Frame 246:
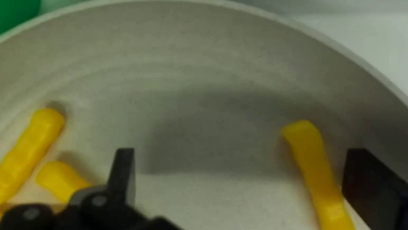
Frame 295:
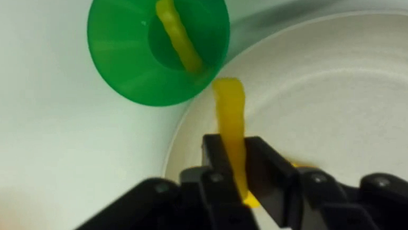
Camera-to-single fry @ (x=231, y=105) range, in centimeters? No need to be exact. 17 centimeters
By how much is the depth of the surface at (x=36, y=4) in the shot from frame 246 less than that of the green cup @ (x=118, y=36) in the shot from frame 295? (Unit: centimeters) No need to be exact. 7 centimeters
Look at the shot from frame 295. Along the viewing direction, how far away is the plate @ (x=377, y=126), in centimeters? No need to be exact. 27 centimeters
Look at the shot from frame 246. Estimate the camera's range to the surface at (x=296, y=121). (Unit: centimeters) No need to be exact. 17 centimeters
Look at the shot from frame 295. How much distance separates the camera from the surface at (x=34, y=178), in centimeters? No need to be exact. 31 centimeters
